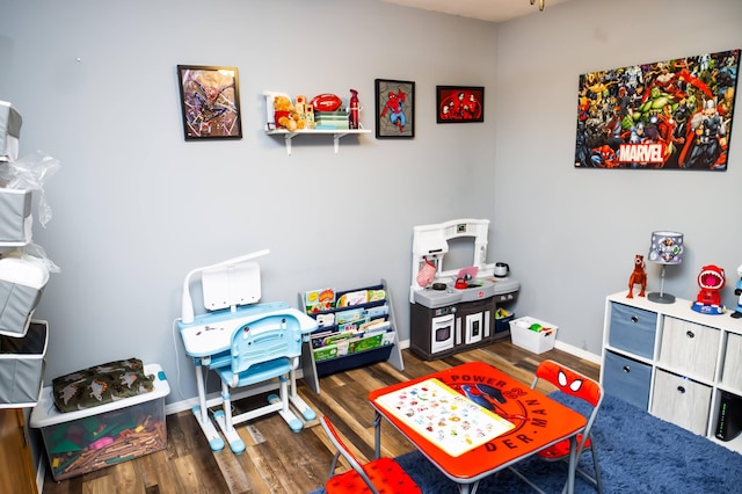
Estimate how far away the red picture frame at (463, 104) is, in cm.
375.2
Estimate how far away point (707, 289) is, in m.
2.62
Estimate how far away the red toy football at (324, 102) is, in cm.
302.3
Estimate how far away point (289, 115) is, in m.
2.87
